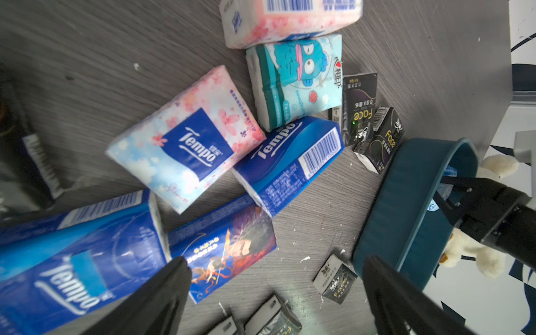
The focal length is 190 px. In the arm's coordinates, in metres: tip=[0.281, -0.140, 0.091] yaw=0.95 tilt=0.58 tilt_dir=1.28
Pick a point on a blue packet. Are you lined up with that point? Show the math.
Blue packet: at (77, 258)
Spot straight below the gripper: (232, 213)
Gap right in the picture ≈ -0.084 m
Gap up in the picture ≈ 0.005 m (measured in the arm's xy plane; from this camera angle, the point appears below the landing spot)
Picture right, in the arm's axes = (cos(yaw), sin(yaw)) = (cos(0.95), sin(0.95)) = (0.582, 0.813)
Picture up, in the arm's axes = (-sin(yaw), cos(yaw)) = (-0.813, 0.582)
Move = gap right · picture right + gap up · picture up = -0.084 · (0.582, 0.813) + 0.005 · (-0.813, 0.582) = (-0.053, -0.065) m
New position = tip + move = (0.281, -0.140) + (-0.053, -0.065) = (0.228, -0.205) m
Length of the move = √((-0.053)² + (-0.065)²) = 0.084 m
Lined up (within 0.02 m)? 0.084 ≥ 0.02, so no
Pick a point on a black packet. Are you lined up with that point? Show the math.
Black packet: at (375, 155)
Spot straight below the gripper: (232, 213)
Gap right in the picture ≈ 0.169 m
Gap up in the picture ≈ 0.020 m
Picture right, in the arm's axes = (cos(yaw), sin(yaw)) = (cos(0.95), sin(0.95)) = (0.582, 0.813)
Picture up, in the arm's axes = (-sin(yaw), cos(yaw)) = (-0.813, 0.582)
Move = gap right · picture right + gap up · picture up = 0.169 · (0.582, 0.813) + 0.020 · (-0.813, 0.582) = (0.082, 0.149) m
New position = tip + move = (0.281, -0.140) + (0.082, 0.149) = (0.363, 0.009) m
Length of the move = √(0.082² + 0.149²) = 0.170 m
Lined up (within 0.02 m)? 0.170 ≥ 0.02, so no
